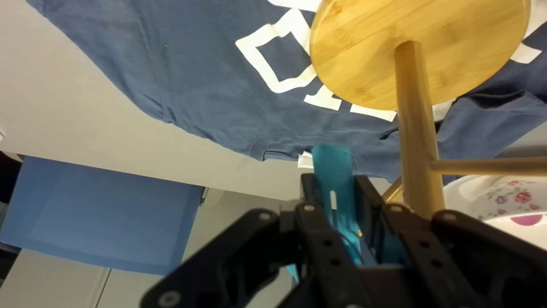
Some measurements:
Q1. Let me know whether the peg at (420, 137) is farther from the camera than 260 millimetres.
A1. no

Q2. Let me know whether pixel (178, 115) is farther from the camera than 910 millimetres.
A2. no

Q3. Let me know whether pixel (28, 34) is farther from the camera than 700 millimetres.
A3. no

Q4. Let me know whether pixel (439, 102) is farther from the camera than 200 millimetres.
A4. yes

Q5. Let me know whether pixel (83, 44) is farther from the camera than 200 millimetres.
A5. yes

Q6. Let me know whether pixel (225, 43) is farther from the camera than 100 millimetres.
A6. yes

